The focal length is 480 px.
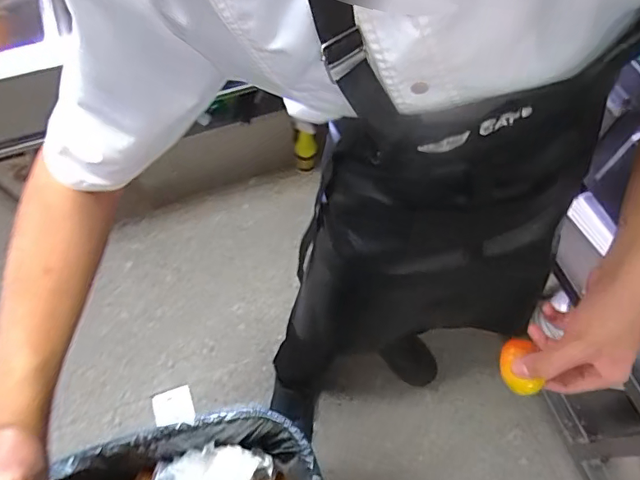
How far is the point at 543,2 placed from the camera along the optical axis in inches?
10.56

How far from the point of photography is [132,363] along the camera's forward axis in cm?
136.4

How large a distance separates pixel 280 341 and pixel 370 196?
89.4 centimetres

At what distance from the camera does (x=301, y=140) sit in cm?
147.1

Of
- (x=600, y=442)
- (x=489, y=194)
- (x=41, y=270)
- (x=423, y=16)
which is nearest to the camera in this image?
(x=423, y=16)

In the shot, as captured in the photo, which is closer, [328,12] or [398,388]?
[328,12]

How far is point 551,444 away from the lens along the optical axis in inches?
50.41

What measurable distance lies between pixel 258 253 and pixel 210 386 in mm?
430

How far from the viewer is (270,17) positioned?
28.8cm

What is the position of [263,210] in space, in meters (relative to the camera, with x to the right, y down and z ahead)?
(-0.189, -0.100, 1.585)

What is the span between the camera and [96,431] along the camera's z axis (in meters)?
1.28

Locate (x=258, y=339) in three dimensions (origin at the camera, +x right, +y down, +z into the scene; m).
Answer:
(-0.183, 0.294, 1.413)

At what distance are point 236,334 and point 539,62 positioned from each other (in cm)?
123.2

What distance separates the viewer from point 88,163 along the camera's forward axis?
402 millimetres

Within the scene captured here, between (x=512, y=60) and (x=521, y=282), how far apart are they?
58.6 centimetres

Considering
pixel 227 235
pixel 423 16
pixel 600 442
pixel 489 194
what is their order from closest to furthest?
pixel 423 16 → pixel 489 194 → pixel 600 442 → pixel 227 235

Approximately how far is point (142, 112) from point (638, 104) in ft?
2.24

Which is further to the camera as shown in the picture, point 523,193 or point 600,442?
point 600,442

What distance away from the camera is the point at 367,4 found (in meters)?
0.27

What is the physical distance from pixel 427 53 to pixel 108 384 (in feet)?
4.39

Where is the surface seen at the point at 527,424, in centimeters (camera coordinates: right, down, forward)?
(57.1, 50.7, 130.7)

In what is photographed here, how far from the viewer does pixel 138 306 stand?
4.712 ft

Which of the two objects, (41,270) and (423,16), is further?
(41,270)
